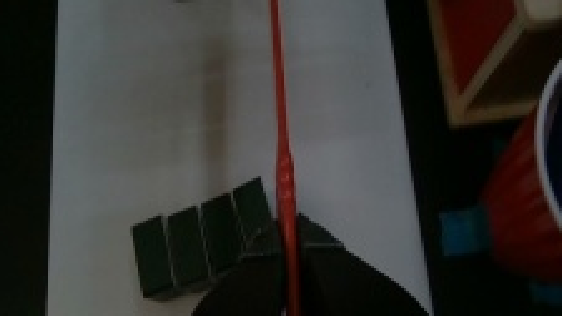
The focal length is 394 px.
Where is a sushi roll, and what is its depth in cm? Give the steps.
Position in the image: (209, 239)
Edge pixels: (203, 238), (240, 231)
Span in the image = √((240 − 203)² + (238 − 231)²) = 38 px
Actual span ≈ 2.5 cm
Depth = focal length × actual span ÷ span in the image = 394 × 2.5 ÷ 38 = 25.9 cm
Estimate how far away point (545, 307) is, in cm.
26.8
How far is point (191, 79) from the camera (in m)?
0.330
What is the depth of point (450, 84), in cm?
28.9
